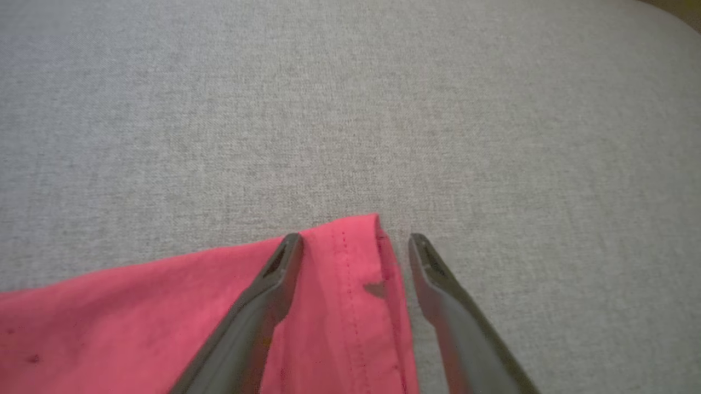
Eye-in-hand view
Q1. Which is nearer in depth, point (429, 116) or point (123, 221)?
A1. I'd say point (123, 221).

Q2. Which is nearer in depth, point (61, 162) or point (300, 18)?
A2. I'd say point (61, 162).

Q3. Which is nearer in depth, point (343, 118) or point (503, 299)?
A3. I'd say point (503, 299).

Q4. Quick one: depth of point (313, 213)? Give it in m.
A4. Depth: 0.131 m.

